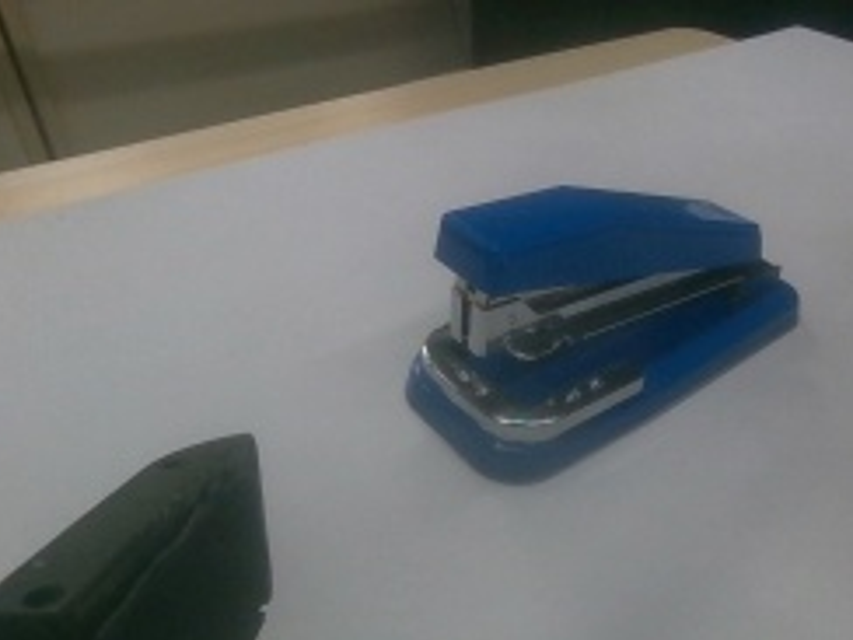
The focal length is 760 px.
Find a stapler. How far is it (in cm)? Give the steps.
Pixel: (617, 295)
Edge pixels: (407, 397), (728, 211)
Span in pixels = √((728 − 407)² + (397 − 211)²) = 371 px
True span ≈ 11.3 cm
Depth = focal length × true span / span in pixels = 760 × 11.3 / 371 = 23.1 cm
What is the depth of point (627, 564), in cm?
18.3
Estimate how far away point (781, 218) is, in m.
0.323
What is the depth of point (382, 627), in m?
0.167
